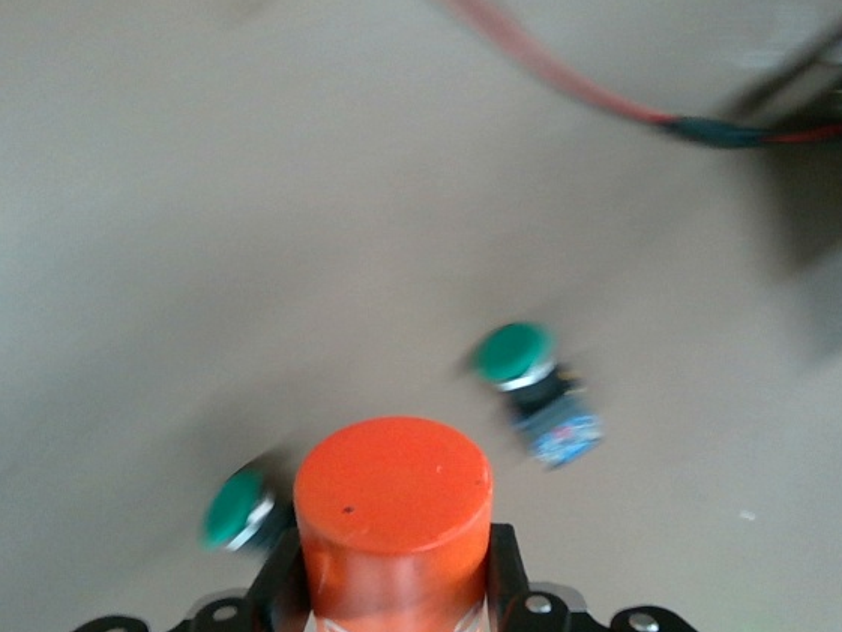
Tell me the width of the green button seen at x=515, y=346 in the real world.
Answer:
3.9 cm
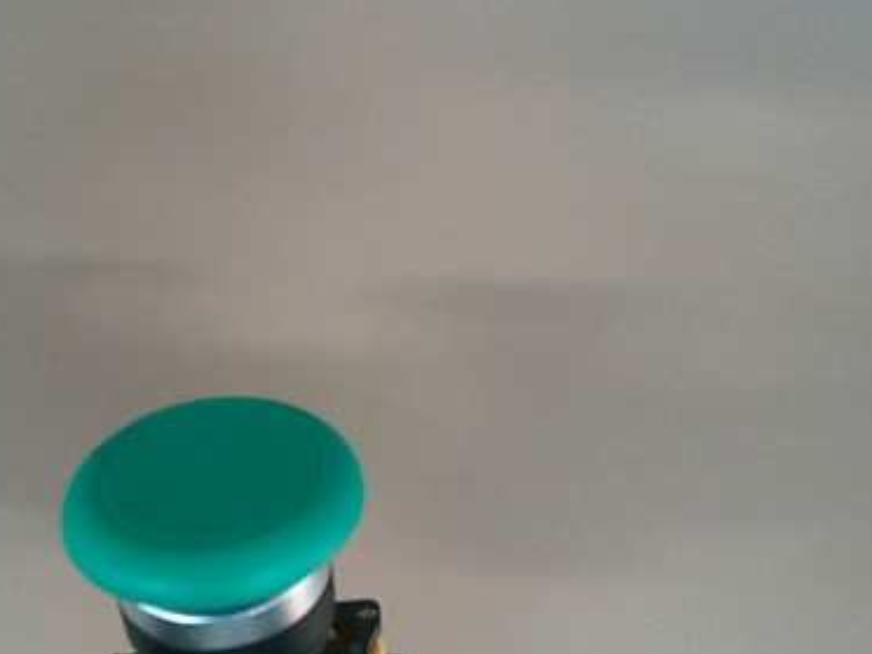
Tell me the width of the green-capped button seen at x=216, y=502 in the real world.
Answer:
3.9 cm
